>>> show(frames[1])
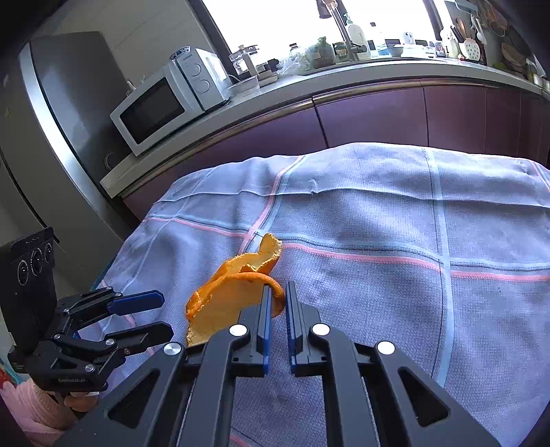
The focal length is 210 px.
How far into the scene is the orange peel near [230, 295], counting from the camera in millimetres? 132 millimetres or so.
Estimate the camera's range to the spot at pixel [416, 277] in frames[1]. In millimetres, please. About 111 millimetres.
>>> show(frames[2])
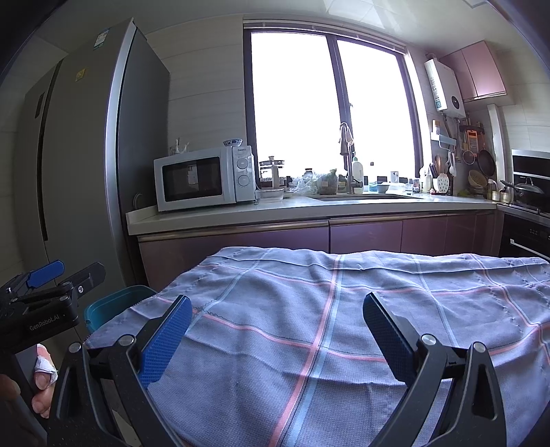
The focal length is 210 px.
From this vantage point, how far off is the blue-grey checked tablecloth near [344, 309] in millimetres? The camera is 271 millimetres from the blue-grey checked tablecloth near [344, 309].
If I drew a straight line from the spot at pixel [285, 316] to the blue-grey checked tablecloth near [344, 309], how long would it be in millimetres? Estimated: 82 millimetres.
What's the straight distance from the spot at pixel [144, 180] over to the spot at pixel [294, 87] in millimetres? I get 1152 millimetres.
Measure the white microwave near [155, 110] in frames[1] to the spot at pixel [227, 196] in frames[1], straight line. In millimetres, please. 655 millimetres
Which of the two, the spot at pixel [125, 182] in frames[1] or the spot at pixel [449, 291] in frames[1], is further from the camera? That's the spot at pixel [125, 182] in frames[1].
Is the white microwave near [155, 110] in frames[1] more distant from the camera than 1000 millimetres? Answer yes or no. no
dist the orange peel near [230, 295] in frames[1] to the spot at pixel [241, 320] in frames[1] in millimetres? My estimate is 45 millimetres.
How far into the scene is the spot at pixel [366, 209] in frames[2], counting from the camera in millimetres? Maybe 748 millimetres.
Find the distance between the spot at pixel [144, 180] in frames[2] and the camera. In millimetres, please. 828 millimetres, roughly.
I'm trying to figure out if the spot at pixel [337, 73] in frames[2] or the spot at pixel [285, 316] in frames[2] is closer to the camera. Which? The nearer one is the spot at pixel [285, 316] in frames[2].
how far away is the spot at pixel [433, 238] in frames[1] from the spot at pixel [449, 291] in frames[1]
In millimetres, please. ~45 millimetres
